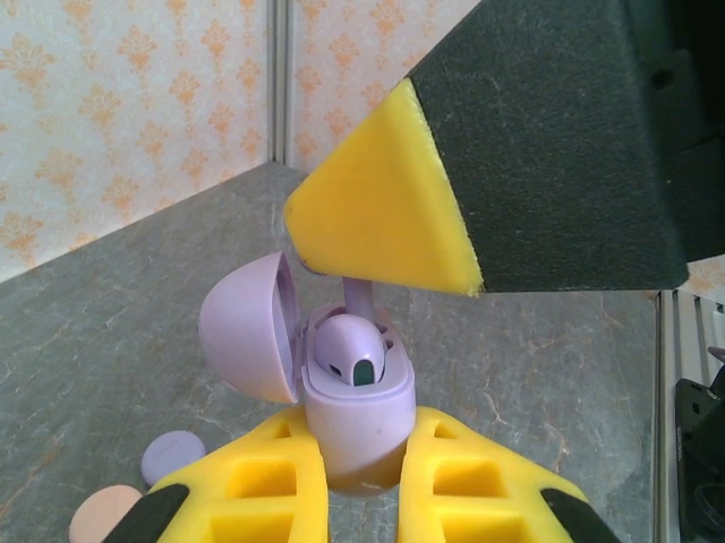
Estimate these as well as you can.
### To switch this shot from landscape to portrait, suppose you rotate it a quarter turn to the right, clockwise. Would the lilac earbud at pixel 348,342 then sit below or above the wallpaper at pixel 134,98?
below

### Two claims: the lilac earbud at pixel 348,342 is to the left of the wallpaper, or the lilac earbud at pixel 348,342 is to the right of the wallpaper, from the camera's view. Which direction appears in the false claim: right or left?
left

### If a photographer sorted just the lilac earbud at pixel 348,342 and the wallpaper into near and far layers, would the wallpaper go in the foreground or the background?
the background

